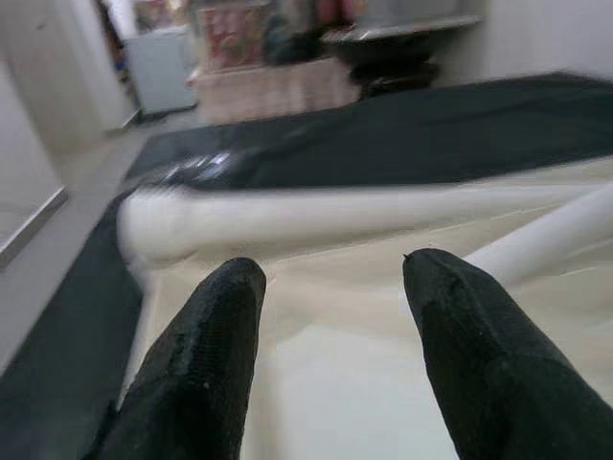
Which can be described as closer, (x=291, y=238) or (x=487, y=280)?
(x=487, y=280)

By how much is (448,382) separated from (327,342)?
145mm

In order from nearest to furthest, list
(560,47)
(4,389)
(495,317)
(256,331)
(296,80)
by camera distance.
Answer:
(495,317)
(256,331)
(4,389)
(560,47)
(296,80)

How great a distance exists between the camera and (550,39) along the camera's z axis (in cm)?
77.8

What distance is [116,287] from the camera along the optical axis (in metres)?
0.282

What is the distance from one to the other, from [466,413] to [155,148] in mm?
560

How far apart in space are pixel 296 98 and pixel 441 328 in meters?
1.313

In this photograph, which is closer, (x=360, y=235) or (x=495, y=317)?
(x=495, y=317)

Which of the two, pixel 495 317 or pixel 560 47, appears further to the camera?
pixel 560 47

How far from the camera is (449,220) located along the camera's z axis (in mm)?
259

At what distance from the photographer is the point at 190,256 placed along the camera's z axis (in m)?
0.268

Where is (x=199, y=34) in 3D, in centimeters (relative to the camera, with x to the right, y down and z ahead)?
(-33.9, -60.5, 119.7)

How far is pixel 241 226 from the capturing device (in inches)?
10.56

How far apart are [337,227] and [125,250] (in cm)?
18.0

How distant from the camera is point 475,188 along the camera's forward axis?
0.889 ft

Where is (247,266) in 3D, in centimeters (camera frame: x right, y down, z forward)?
(-1.5, 0.9, 9.3)

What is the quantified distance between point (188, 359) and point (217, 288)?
0.019 metres

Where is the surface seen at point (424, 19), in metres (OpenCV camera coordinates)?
(0.271, -0.493, 0.909)

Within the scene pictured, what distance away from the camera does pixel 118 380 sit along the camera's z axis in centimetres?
21.3

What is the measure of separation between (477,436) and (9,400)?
0.253 m

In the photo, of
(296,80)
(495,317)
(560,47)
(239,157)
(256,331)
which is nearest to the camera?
(495,317)

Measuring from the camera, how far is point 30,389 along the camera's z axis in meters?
0.218

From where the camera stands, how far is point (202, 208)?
0.886ft
